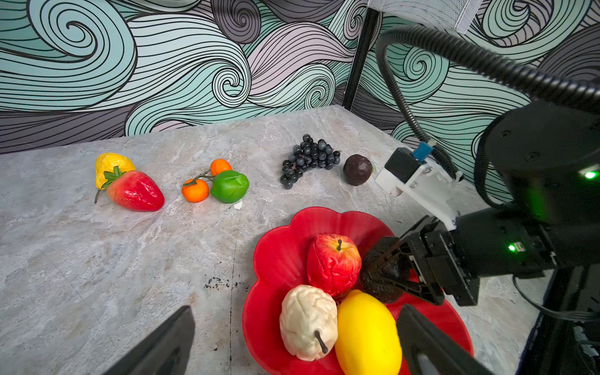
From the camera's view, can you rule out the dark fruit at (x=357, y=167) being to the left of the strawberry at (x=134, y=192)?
yes
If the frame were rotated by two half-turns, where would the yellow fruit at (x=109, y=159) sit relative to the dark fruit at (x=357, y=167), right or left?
left
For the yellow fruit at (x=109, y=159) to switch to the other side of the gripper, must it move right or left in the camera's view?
right
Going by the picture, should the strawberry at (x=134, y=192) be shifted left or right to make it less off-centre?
right
